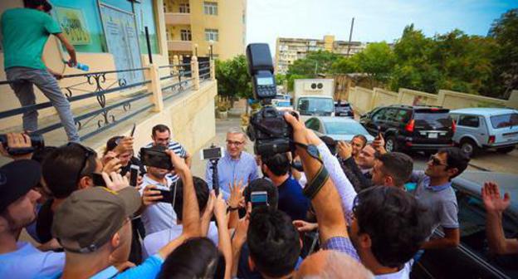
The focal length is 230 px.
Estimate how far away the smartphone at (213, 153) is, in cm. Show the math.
Opposite edges: (200, 154), (224, 151)
True span across the line of sight ≈ 20.6 cm
Span in pixels = √((224 - 200)² + (154 - 151)²) = 24 px
Depth = focal length × true span / span in pixels = 230 × 20.6 / 24 = 197.4 cm
